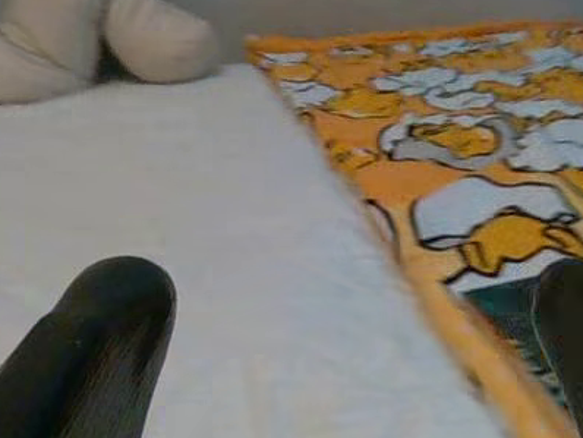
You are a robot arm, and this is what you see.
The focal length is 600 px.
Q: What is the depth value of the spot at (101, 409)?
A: around 7.2 centimetres
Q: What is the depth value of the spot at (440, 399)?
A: around 33.7 centimetres
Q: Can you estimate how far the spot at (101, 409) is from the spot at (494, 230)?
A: around 44.0 centimetres
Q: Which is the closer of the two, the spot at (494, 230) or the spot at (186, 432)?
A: the spot at (186, 432)
